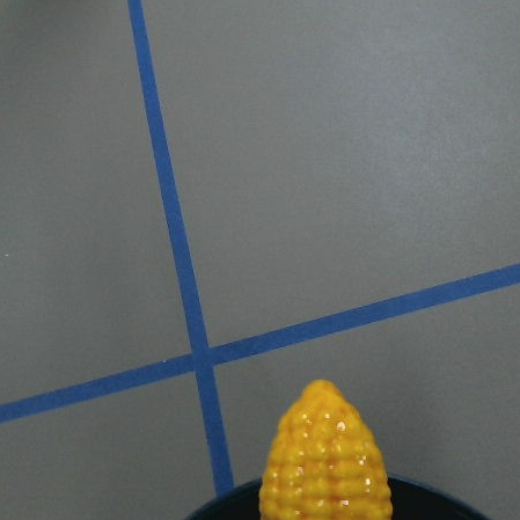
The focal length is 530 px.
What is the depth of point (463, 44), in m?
0.331
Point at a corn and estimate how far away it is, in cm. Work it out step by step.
Location: (324, 493)
Endpoints: (268, 462), (382, 462)
Span in the image = 382 - 268 = 114 px
Real span ≈ 3.6 cm
Depth = focal length * real span / span in the image = 530 * 3.6 / 114 = 16.7 cm
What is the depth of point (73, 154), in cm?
35.8
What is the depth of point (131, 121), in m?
0.358
